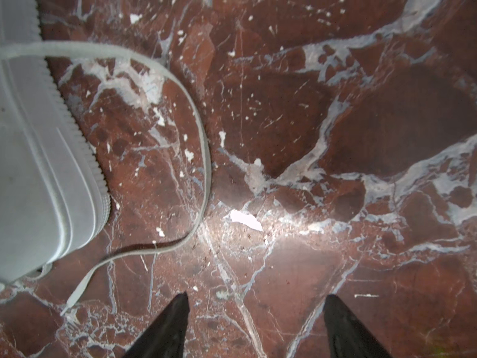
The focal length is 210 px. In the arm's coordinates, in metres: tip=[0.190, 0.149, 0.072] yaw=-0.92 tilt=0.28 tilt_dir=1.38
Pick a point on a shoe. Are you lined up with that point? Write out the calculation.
Shoe: pixel (39, 198)
Where the gripper would land: (268, 232)
Gap right in the image ≈ -0.132 m
Gap up in the image ≈ 0.034 m
Image right, in the arm's axes = (cos(yaw), sin(yaw)) = (cos(-0.92), sin(-0.92)) = (0.606, -0.796)
Image up, in the arm's axes = (-sin(yaw), cos(yaw)) = (0.796, 0.606)
Move = gap right × image right + gap up × image up = -0.132 × (0.606, -0.796) + 0.034 × (0.796, 0.606) = (-0.053, 0.126) m
Target = tip + move = (0.190, 0.149) + (-0.053, 0.126) = (0.137, 0.275) m
Distance to move = √((-0.053)² + 0.126²) = 0.137 m
Lined up (within 0.02 m)? 0.137 ≥ 0.02, so no
